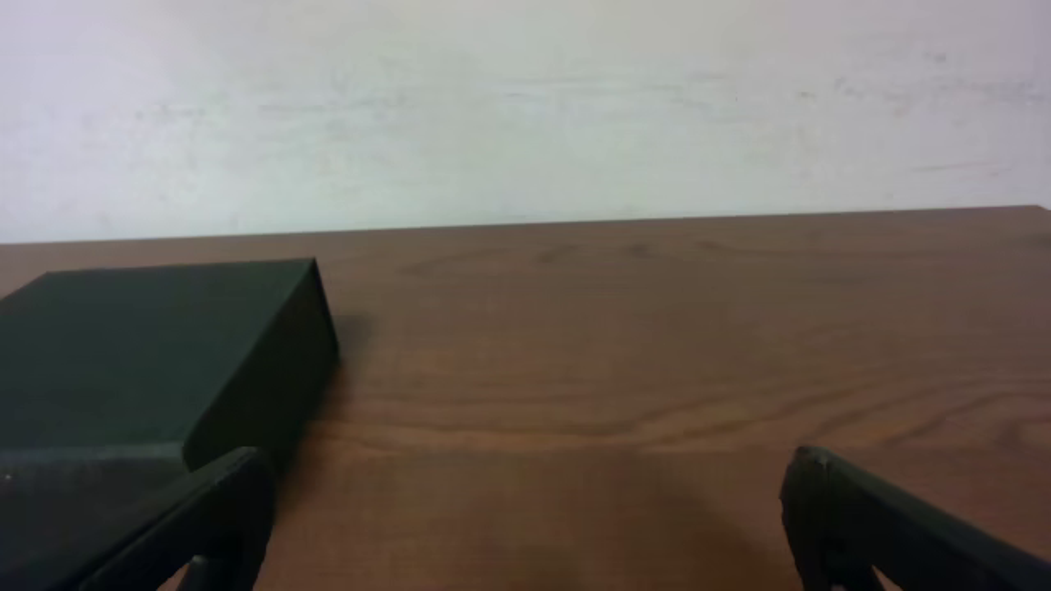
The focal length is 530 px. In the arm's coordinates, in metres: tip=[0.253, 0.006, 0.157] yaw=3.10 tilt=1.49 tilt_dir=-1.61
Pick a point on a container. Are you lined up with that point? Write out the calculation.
Container: pixel (148, 355)
Spot straight below the gripper: below the image
Error right in the image ≈ -0.214 m
Error up in the image ≈ 0.171 m
Image right, in the arm's axes = (cos(yaw), sin(yaw)) = (cos(3.10), sin(3.10)) = (-0.999, 0.042)
Image up, in the arm's axes = (-sin(yaw), cos(yaw)) = (-0.042, -0.999)
Move = error right × image right + error up × image up = -0.214 × (-0.999, 0.042) + 0.171 × (-0.042, -0.999) = (0.207, -0.180) m
New position = tip + move = (0.253, 0.006) + (0.207, -0.180) = (0.460, -0.174) m
Length of the move = √(0.207² + (-0.180)²) = 0.274 m
Lined up (within 0.02 m)? 0.274 ≥ 0.02, so no
